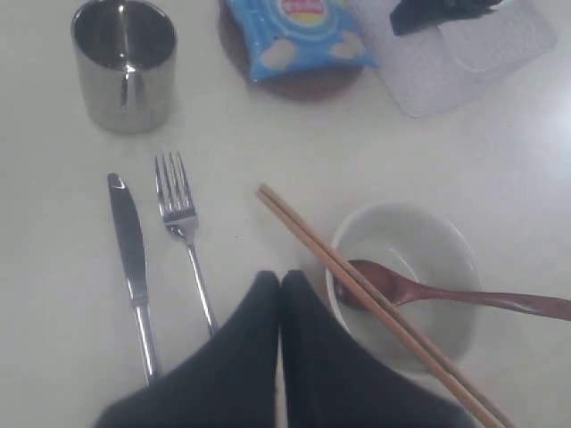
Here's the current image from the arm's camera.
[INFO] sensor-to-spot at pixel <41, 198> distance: 31.5 cm
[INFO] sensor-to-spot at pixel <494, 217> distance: 44.4 cm
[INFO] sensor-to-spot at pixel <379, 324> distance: 34.5 cm
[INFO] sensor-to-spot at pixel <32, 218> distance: 30.8 cm
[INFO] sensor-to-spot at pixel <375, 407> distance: 5.4 cm
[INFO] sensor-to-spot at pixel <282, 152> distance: 39.6 cm
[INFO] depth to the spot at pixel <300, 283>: 10.5 cm
